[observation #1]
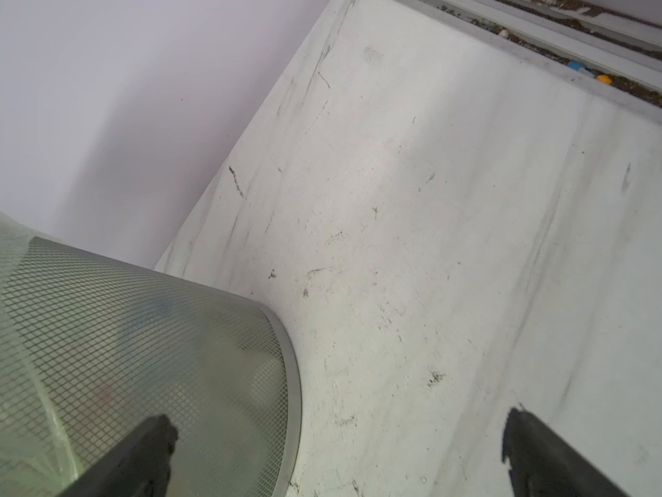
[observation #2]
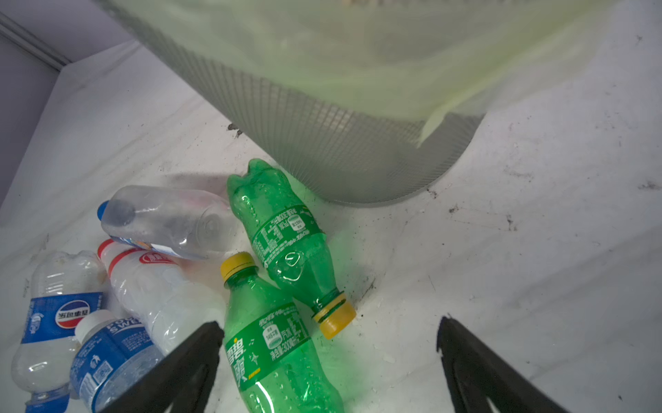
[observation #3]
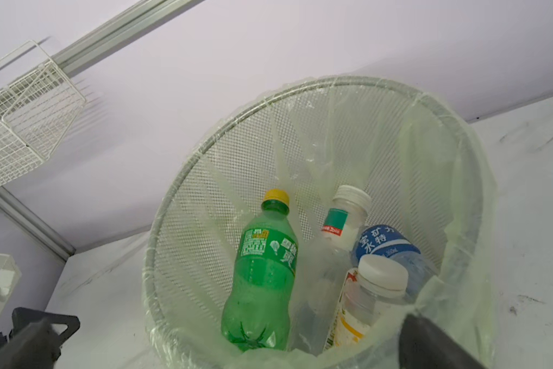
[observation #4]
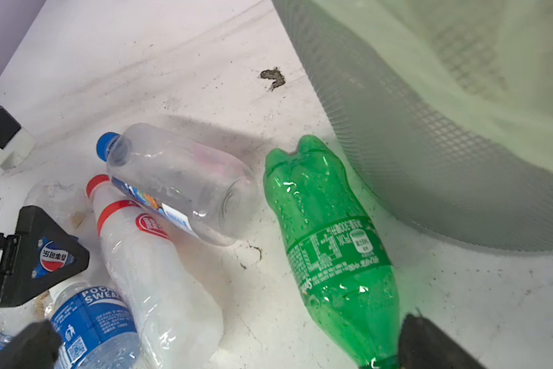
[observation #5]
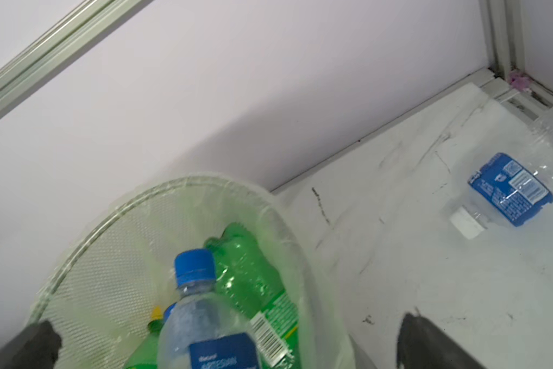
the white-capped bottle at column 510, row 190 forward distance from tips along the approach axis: 0.269 metres
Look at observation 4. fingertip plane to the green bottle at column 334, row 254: 0.102 metres
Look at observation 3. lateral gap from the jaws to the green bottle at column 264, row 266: Right: 0.038 metres
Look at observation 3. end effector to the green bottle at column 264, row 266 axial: 0.200 metres
